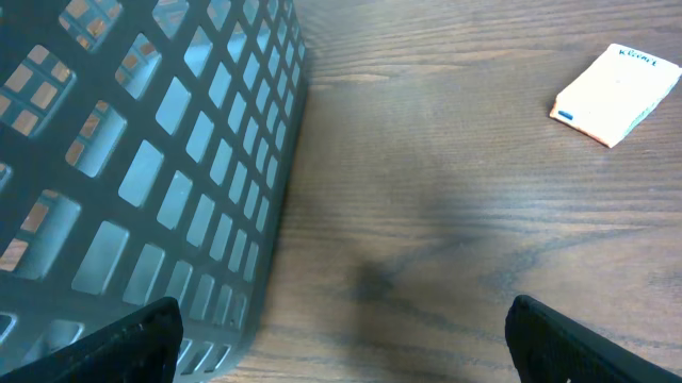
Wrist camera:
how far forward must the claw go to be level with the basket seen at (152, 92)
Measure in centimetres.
The forward offset of the basket seen at (152, 92) from the gripper's fingertips along the approach axis is 7 cm.
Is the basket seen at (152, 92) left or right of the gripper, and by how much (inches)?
Lining my fingers up with the basket seen at (152, 92) takes a sideways move of 3 in to the left.
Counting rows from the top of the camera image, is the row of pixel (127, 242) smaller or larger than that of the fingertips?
The row number is smaller for pixel (127, 242).
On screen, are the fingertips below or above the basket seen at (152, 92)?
In the picture, the fingertips are below the basket seen at (152, 92).
